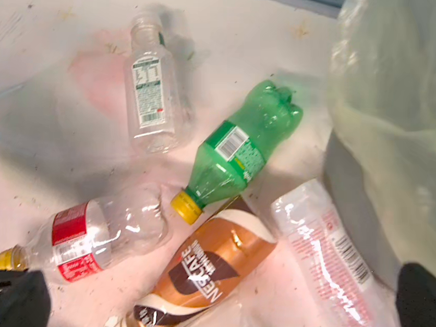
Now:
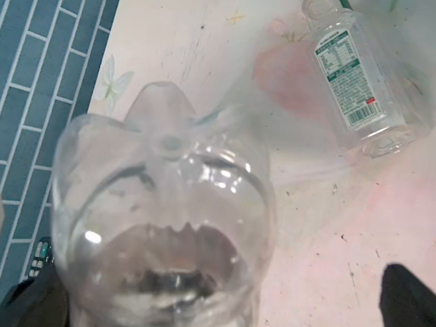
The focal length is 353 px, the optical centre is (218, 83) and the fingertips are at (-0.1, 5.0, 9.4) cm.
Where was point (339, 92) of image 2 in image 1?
[141, 98]
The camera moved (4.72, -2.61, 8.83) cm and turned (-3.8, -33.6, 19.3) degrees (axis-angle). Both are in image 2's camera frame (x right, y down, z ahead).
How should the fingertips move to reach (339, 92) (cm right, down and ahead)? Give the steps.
Match in image 1: (141, 98)
Lens distortion: small
Without the rotation = (141, 98) rotated by (3.8, 33.6, -19.3) degrees = (357, 64)
Parallax in y = 64 - 92 = -28 px
Pixels from centre = 64 - 83 = -19 px
Depth = (focal length · move down - pixels from centre · move ahead) / parallax = (353 · (-2.61) - (-19) · 8.83) / (-28) = (-921.33 - (-167.77)) / (-28) = -753.56 / (-28) = 26.9 cm
Right of the camera = (x - centre x) · depth / focal length = (339 - 218) · 26.9 / 353 = 9.2 cm
Down from the camera = (y - centre y) · depth / focal length = (92 - 83) · 26.9 / 353 = 0.7 cm
Offset = (right, down, depth) - fingertips = (9.2, 0.7, 26.9) - (-0.1, 5.0, 9.4) = (9.3, -4.3, 17.5) cm
Between the fingers? no
